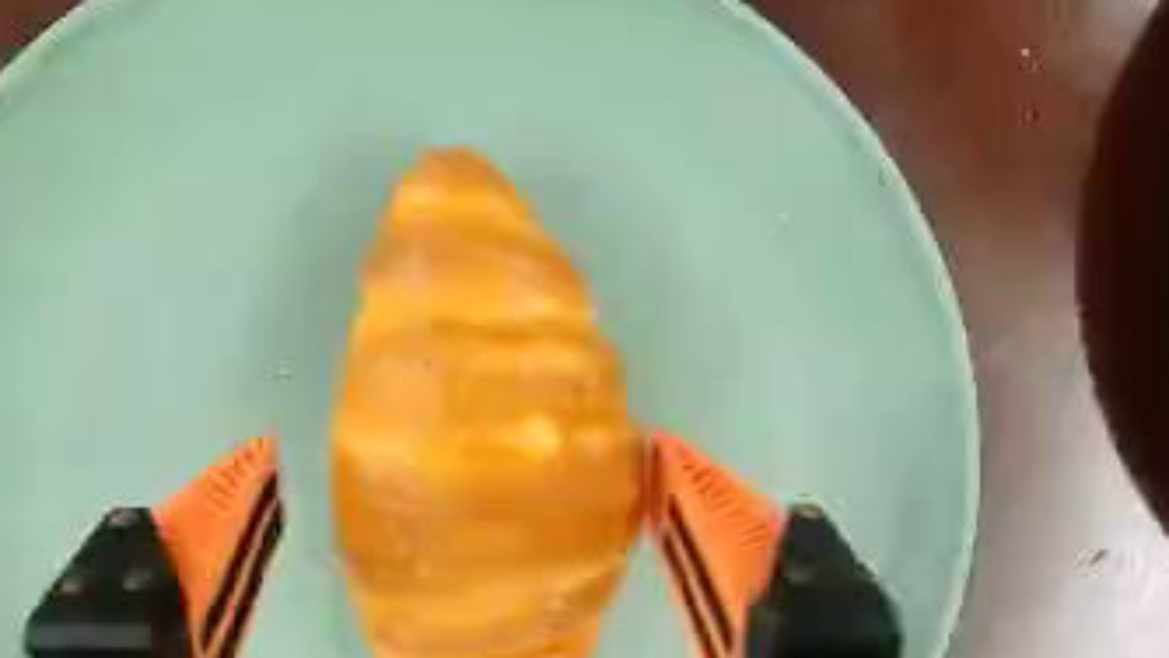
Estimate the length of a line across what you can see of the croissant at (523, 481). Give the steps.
Physical size ≈ 6.1 cm
Edge pixels: (334, 481), (638, 481)
Size in pixels = 638 - 334 = 304 px
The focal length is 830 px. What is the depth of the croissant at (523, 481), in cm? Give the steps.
Depth = focal length * physical size / size in pixels = 830 * 6.1 / 304 = 16.7 cm
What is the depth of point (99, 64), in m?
0.18
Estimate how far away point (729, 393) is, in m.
0.19
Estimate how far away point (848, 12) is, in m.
0.20
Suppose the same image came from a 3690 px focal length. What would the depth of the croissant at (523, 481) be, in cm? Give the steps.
Depth = focal length * physical size / size in pixels = 3690 * 6.1 / 304 = 74.0 cm
